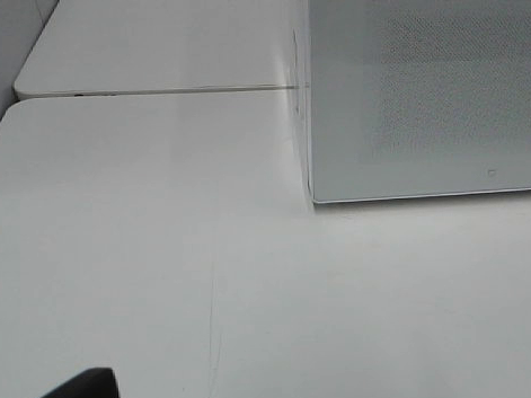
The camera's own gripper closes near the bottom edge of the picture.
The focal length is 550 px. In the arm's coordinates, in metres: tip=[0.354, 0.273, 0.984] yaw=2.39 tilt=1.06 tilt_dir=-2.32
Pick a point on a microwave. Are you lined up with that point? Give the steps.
Microwave: at (492, 90)
Where the gripper would land if lowered straight down: below the image
Offset right in the image ≈ 0.119 m
Offset up in the image ≈ 0.319 m
Image right, in the arm's axes = (cos(yaw), sin(yaw)) = (cos(2.39), sin(2.39)) = (-0.731, 0.683)
Image up, in the arm's axes = (-sin(yaw), cos(yaw)) = (-0.683, -0.731)
Move = offset right × image right + offset up × image up = 0.119 × (-0.731, 0.683) + 0.319 × (-0.683, -0.731) = (-0.305, -0.152) m
Goal = tip + move = (0.354, 0.273) + (-0.305, -0.152) = (0.049, 0.121) m
Distance to move = √((-0.305)² + (-0.152)²) = 0.341 m
Lined up (within 0.02 m)? 0.341 ≥ 0.02, so no
